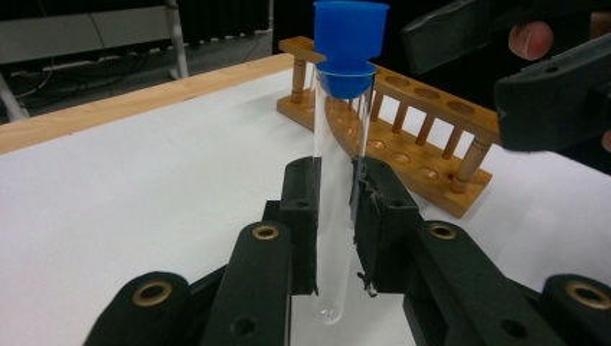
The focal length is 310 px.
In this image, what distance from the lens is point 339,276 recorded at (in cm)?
9.8

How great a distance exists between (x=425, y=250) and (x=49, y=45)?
5.773ft

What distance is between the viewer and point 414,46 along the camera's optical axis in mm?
157

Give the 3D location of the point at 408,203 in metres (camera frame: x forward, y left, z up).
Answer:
(0.074, -0.024, -0.007)

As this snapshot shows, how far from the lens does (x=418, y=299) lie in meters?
0.074

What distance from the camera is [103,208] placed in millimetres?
249

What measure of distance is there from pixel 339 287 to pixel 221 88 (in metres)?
0.421

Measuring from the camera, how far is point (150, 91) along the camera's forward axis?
17.36 inches

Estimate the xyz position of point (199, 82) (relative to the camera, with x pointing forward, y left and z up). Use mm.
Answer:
(472, 160, 137)

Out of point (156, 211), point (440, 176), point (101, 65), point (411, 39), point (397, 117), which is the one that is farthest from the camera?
point (101, 65)

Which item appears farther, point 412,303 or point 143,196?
point 143,196

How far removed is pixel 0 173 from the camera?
26.7 centimetres

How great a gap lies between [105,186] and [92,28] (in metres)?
1.514

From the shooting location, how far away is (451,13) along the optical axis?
0.494ft

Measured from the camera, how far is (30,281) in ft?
0.651

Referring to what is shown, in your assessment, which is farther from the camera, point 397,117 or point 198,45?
point 198,45

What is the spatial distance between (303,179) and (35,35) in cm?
170.1

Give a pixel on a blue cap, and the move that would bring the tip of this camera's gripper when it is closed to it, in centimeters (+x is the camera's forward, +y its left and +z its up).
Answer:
[348, 80], offset (-5.1, 0.1, 2.6)
